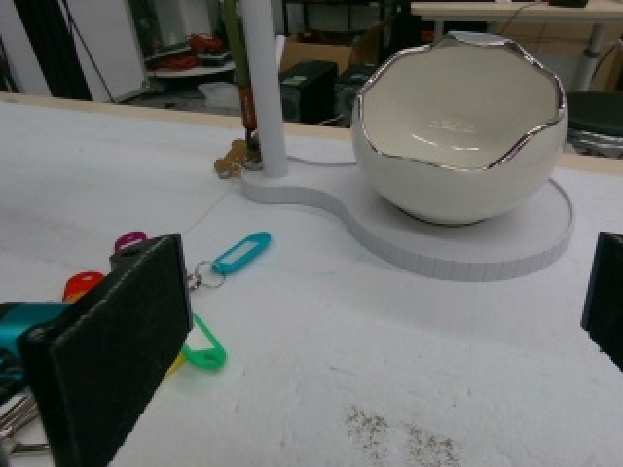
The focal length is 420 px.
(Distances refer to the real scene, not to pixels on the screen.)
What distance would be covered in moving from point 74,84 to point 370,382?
4.838 ft

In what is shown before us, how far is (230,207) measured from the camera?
337 millimetres

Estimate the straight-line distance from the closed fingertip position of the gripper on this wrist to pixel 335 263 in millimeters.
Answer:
162

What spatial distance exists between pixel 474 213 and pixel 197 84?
2.841m

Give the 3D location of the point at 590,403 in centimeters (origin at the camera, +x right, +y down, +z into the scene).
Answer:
(12.6, 7.7, 18.2)

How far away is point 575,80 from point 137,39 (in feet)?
7.107

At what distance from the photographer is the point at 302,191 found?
329 millimetres

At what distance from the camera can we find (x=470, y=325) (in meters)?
0.224

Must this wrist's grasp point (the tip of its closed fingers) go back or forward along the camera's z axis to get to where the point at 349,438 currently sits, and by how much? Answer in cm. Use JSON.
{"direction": "forward", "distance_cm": 6.7}

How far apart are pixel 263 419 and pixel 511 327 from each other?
13.6 centimetres

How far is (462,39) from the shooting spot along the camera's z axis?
0.269 metres

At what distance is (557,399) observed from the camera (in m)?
0.185

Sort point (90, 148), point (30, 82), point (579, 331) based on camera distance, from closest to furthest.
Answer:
point (579, 331)
point (90, 148)
point (30, 82)

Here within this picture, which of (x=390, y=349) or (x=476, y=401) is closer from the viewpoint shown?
(x=476, y=401)

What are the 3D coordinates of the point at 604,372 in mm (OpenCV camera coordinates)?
(142, 67, 194)

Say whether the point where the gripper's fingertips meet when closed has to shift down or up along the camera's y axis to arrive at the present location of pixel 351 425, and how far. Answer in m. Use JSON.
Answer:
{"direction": "down", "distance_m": 0.077}

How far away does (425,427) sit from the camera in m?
0.180

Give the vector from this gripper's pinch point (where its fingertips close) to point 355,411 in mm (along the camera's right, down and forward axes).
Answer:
(3, 73, 77)

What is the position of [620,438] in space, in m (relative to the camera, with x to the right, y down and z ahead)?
(0.130, 0.087, 0.168)

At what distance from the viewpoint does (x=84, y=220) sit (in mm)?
332

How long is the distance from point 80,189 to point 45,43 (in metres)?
1.183

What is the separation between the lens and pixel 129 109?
570 mm

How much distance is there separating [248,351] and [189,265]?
85 mm

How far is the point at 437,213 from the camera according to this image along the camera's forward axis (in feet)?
0.827

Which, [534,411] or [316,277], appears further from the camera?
[316,277]

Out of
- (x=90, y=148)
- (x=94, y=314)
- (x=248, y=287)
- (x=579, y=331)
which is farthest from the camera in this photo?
(x=90, y=148)

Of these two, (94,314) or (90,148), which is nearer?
(94,314)
